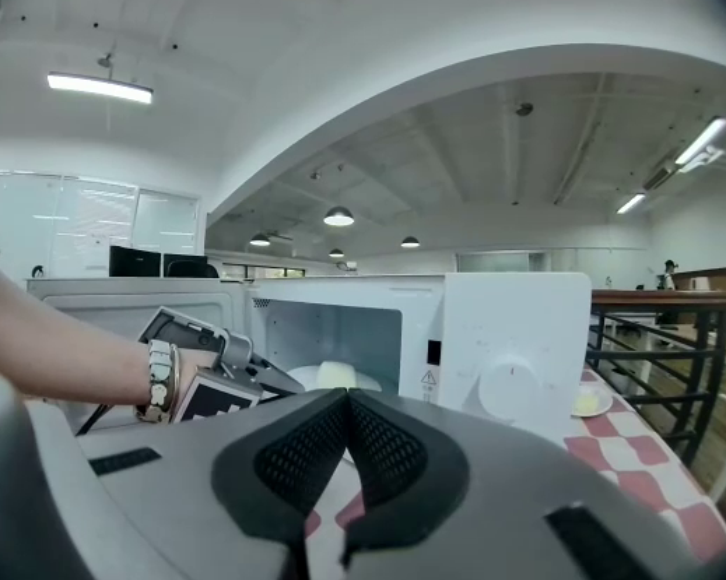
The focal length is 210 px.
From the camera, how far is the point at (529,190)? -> 3.89 m
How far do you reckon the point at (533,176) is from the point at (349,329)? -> 5.13 m
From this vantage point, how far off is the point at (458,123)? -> 2.52 m
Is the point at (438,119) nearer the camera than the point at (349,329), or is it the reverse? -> The point at (349,329)
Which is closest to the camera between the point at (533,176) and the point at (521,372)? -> The point at (521,372)
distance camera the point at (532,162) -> 2.99 m
